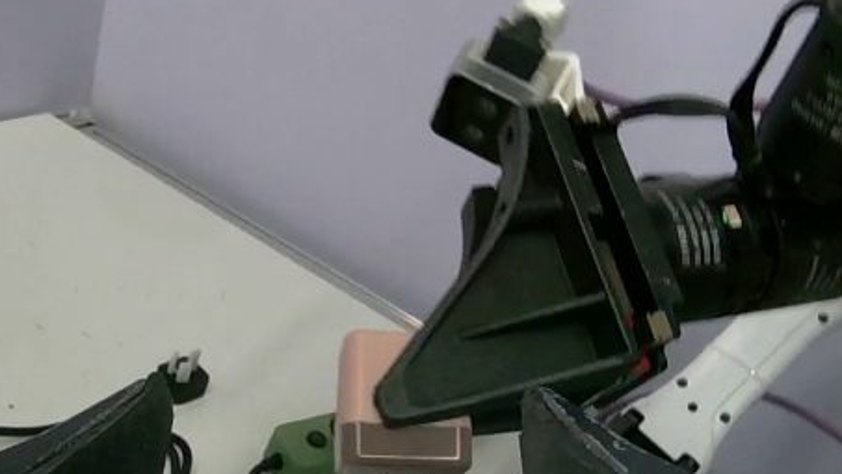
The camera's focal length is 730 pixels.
(1) Which direction, left or right, aligns the end effector with the green socket block?
Solution: left
(2) Is the plug seen at <432, 452> within 2 inches of the gripper's line of approach? True or false?
Solution: false
(3) Tell me whether the jaws would still fall short of the green socket block once pushed 16 inches along their axis. True or false?
Solution: false
(4) How much does the wrist need to advance for the fingertips to be even with the plug seen at <432, 452>? Answer in inches. A rough figure will do.
Solution: 1
